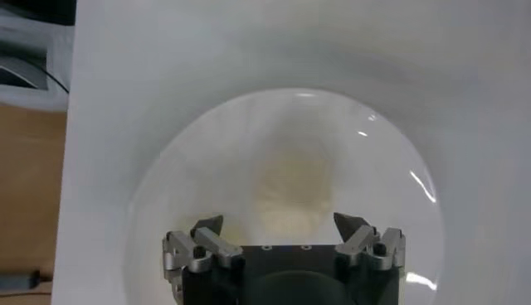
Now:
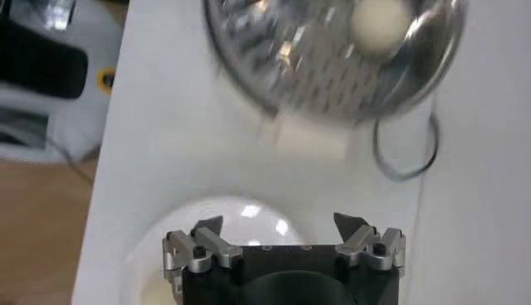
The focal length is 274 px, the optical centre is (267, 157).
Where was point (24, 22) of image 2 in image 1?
out of view
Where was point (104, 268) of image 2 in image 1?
[100, 218]
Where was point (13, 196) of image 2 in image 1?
[28, 153]
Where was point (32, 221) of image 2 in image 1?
[51, 182]
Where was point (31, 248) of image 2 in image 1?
[52, 210]
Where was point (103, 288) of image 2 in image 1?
[101, 248]
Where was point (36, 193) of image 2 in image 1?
[51, 150]
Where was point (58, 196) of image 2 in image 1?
hidden
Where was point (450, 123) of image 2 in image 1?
out of view
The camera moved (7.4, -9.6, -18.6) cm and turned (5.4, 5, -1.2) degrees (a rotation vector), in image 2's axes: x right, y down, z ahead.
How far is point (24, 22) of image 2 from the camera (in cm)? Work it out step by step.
In image 1: out of view, so can't triangulate
Depth by eye ≈ 80.0 cm
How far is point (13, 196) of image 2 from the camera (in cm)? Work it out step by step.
In image 1: (28, 153)
Lens distortion: small
Without the rotation = (28, 153) rotated by (-5.4, -5, 1.2) degrees = (-18, 174)
Disparity in x = -18 - 13 = -31 px
Pixels from centre = -18 - 267 = -285 px
Depth = (focal length · move right - pixels from centre · move ahead) / disparity = (274 · 7.4 - (-285) · (-18.6)) / (-31) = (2027.6 - 5301) / (-31) = -3273.4 / (-31) = 105.6 cm
